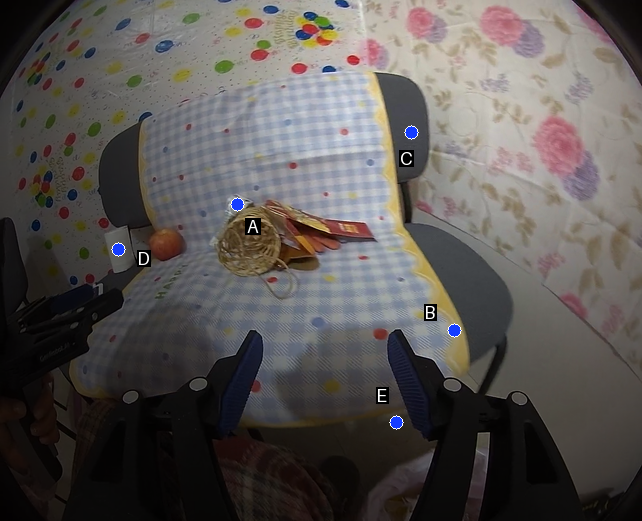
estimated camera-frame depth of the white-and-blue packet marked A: 427 millimeters
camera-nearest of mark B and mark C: mark B
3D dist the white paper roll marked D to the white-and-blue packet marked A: 342 millimeters
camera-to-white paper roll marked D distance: 442 millimeters
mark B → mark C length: 417 millimeters
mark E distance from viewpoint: 572 millimeters
